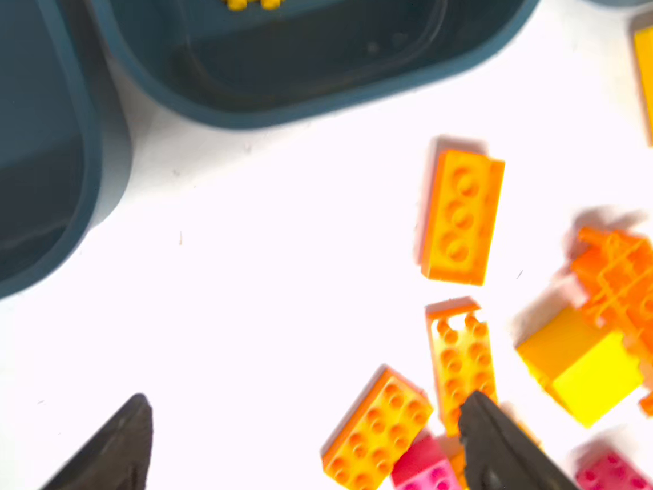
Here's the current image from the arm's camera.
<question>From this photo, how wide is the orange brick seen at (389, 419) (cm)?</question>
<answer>3.3 centimetres</answer>
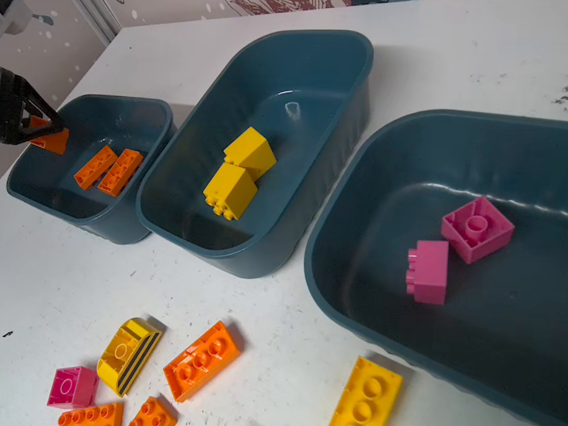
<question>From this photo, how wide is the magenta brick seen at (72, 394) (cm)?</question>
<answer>4.1 centimetres</answer>
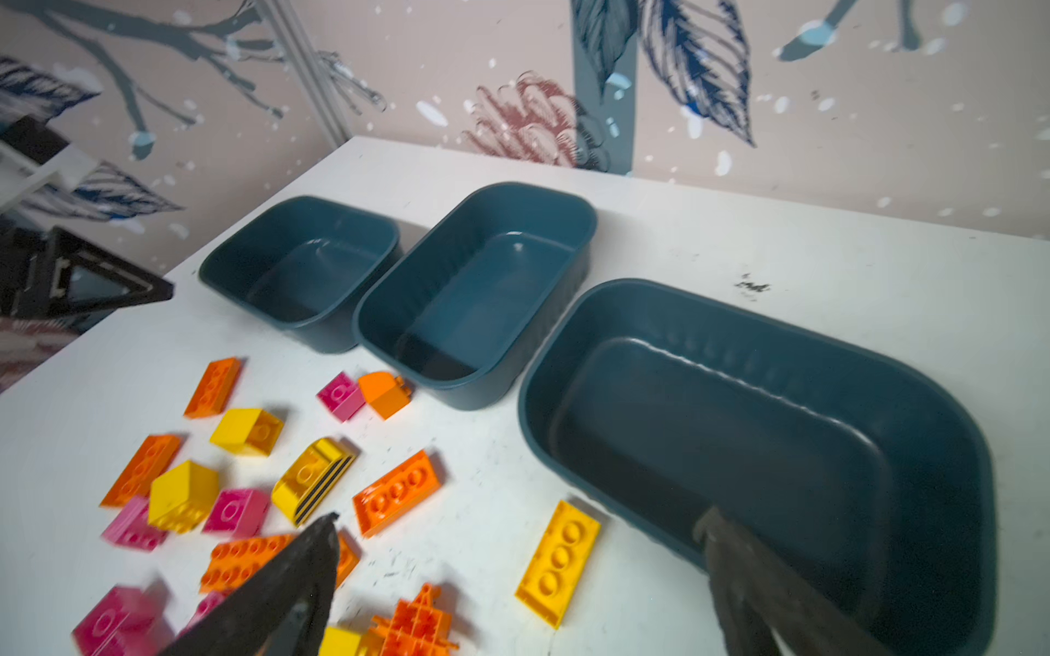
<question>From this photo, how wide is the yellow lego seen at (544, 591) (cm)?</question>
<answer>3.2 centimetres</answer>
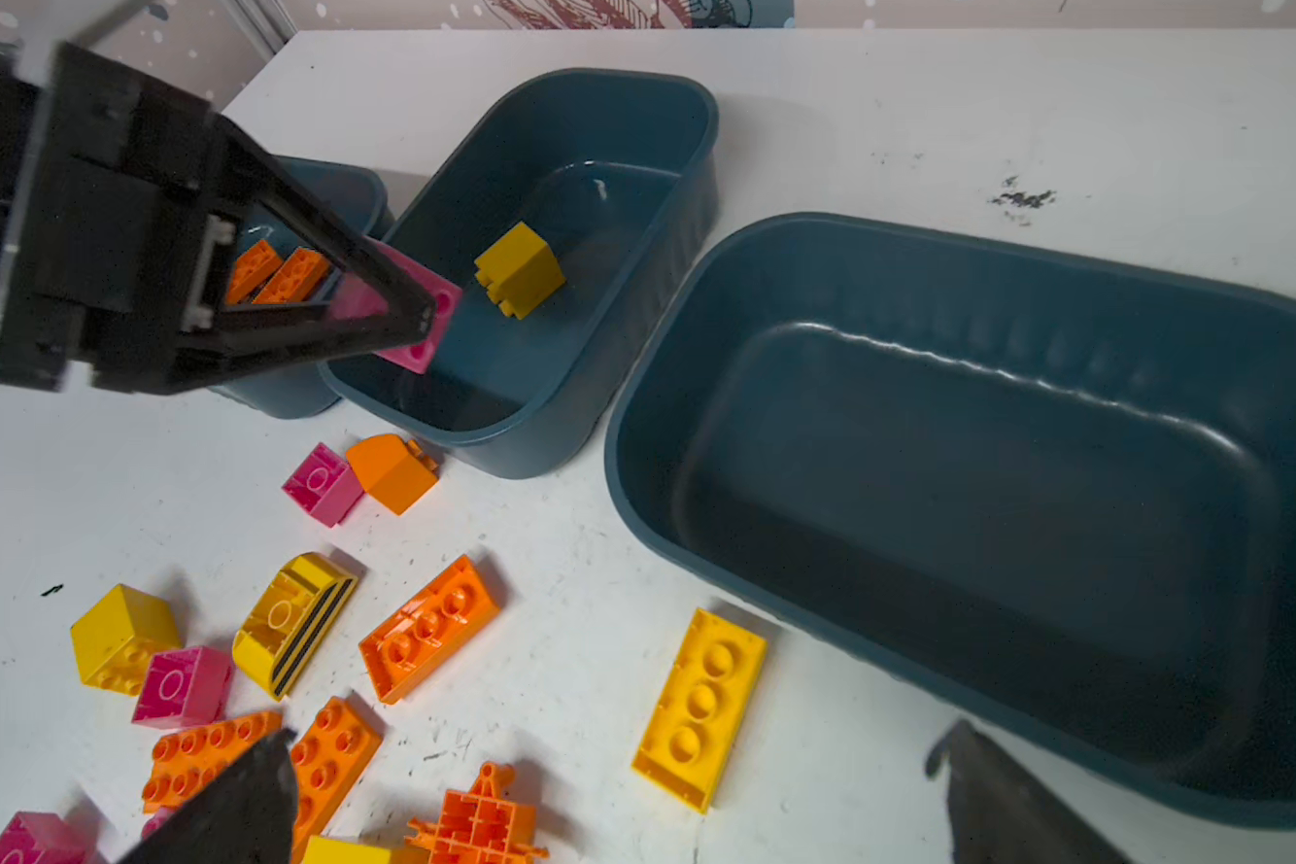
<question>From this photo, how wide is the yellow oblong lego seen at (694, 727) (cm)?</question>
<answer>3.2 centimetres</answer>
